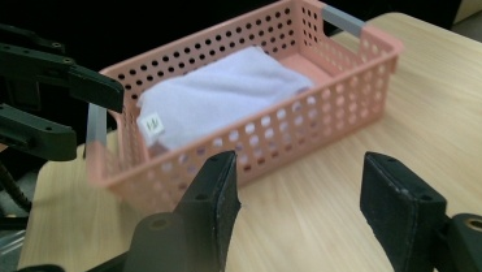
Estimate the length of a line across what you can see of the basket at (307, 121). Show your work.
Physical size ≈ 29.9 cm
Opposite edges: (86, 159), (395, 40)
Size in the image = sqrt((395 - 86)^2 + (159 - 40)^2) = 331 px
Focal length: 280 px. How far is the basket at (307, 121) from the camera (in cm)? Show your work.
Distance = focal length * physical size / size in the image = 280 * 29.9 / 331 = 25.3 cm
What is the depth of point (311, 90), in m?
0.245
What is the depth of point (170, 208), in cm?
26.2
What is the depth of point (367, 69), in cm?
25.2
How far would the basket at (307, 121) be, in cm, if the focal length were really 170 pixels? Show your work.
Distance = focal length * physical size / size in the image = 170 * 29.9 / 331 = 15.4 cm
